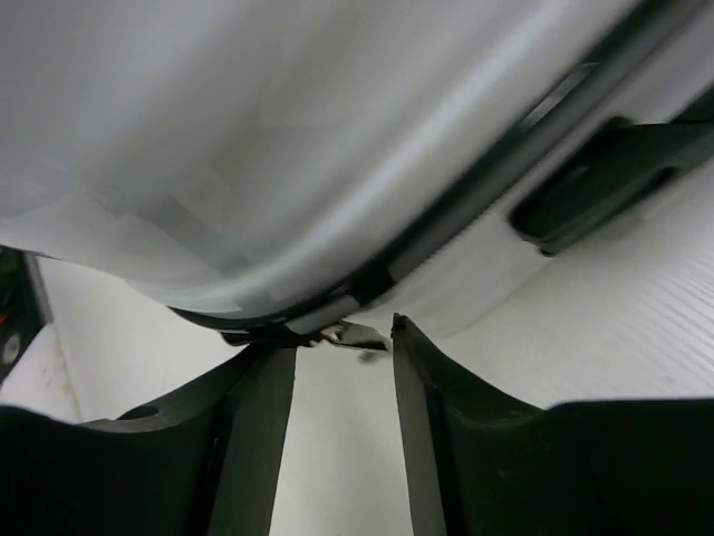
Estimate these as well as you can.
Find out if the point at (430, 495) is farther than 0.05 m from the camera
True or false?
true
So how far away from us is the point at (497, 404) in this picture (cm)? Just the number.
7.6
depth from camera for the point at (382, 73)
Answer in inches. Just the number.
3.0
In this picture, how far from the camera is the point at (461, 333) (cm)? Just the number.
21.8
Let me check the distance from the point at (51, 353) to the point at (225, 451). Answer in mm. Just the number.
449
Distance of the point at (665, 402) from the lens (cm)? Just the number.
3.4
